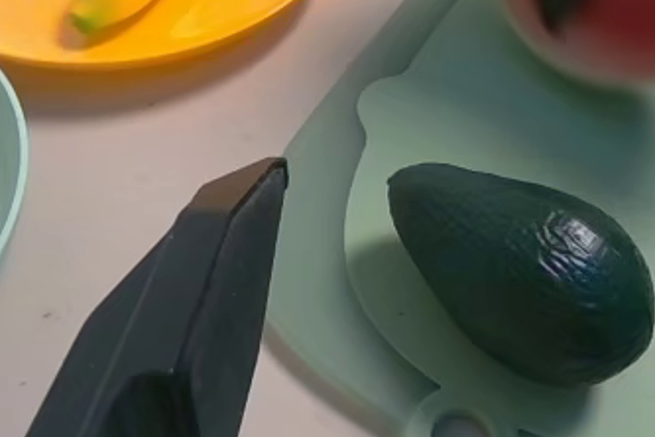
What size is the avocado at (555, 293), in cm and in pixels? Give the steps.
Actual size ~ 8.7 cm
Edges: (426, 164), (628, 366)
Apparent size = sqrt((628 - 426)**2 + (366 - 164)**2) = 286 px
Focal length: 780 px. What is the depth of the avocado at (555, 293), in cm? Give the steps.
Depth = focal length * actual size / apparent size = 780 * 8.7 / 286 = 23.7 cm
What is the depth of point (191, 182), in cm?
30.0
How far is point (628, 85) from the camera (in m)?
0.34
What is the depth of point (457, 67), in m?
0.34
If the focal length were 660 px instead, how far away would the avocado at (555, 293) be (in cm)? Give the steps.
Depth = focal length * actual size / apparent size = 660 * 8.7 / 286 = 20.1 cm
